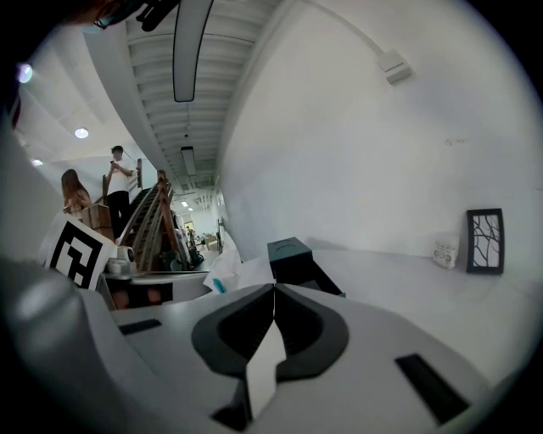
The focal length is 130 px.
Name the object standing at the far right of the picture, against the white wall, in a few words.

A black frame with a branch-like pattern

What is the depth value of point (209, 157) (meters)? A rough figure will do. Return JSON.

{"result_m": 2.5}

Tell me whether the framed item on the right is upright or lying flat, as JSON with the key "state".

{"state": "upright"}

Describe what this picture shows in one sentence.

A wide-angle view from a gripper with dark fingers shows a white surface with a dark box and a framed branch-like design by a white wall, while people and a staircase are visible in the background on the left.

